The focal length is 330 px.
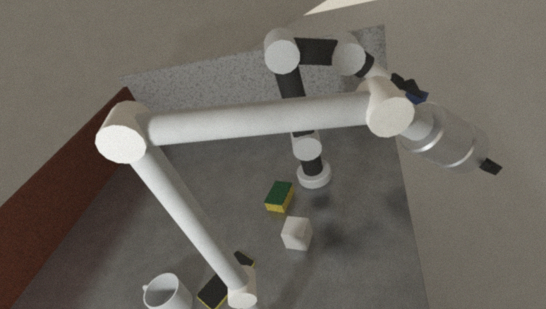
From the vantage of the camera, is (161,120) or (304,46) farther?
(304,46)

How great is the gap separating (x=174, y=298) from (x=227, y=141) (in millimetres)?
711

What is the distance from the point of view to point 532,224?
144.2cm

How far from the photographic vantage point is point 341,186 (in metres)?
1.00

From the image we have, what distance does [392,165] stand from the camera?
1.01m

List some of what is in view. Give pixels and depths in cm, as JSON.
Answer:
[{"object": "mug", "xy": [164, 293], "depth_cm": 85.2}, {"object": "sponge", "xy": [279, 196], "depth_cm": 98.2}, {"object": "block", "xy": [297, 233], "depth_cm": 83.5}]

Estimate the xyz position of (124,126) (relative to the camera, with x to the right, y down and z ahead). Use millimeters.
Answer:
(-159, -30, 355)

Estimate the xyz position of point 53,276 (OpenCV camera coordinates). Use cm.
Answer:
(-67.8, 37.7, 103.8)

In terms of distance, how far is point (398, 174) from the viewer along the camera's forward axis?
38.30 inches

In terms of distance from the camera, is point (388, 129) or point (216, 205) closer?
point (388, 129)

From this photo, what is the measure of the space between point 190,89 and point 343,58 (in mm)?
886

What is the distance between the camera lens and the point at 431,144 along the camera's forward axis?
1.283 ft

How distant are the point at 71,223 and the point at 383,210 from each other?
107.6 centimetres

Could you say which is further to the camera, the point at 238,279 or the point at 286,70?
the point at 286,70

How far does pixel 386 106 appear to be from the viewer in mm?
349

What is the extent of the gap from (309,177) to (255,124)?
26.40 inches

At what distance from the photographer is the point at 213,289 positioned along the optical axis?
838 mm

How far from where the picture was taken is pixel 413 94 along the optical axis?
85.7cm
